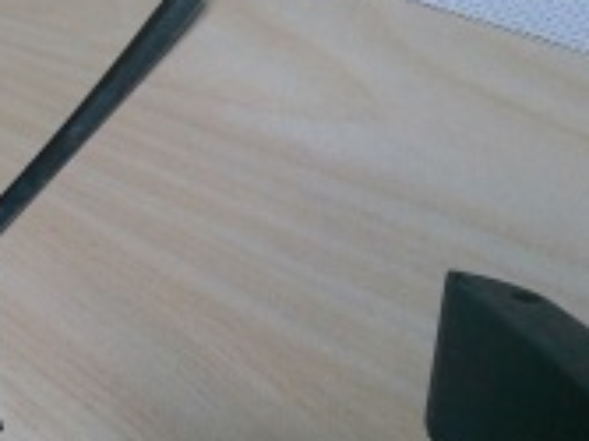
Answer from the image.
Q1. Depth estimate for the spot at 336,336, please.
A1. approximately 14 cm

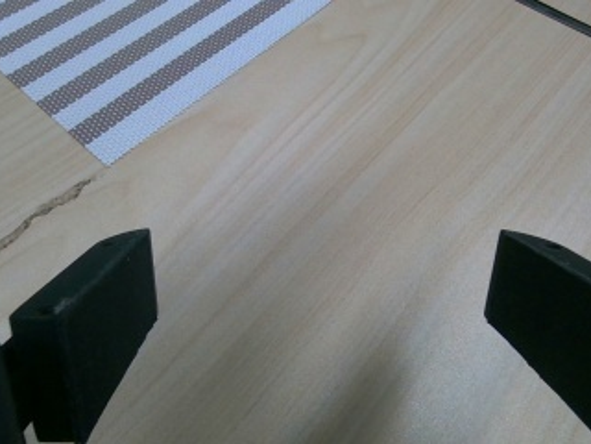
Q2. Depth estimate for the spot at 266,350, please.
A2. approximately 13 cm

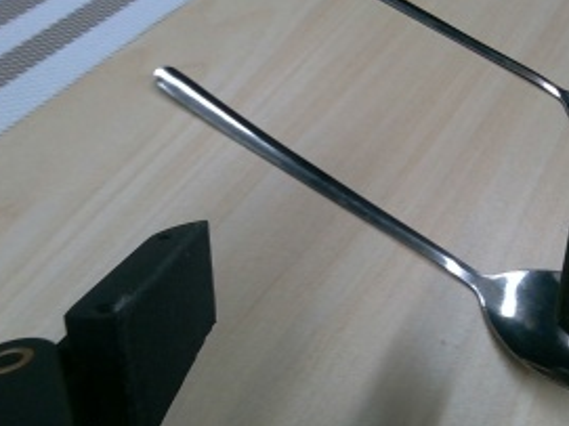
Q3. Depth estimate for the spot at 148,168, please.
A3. approximately 16 cm

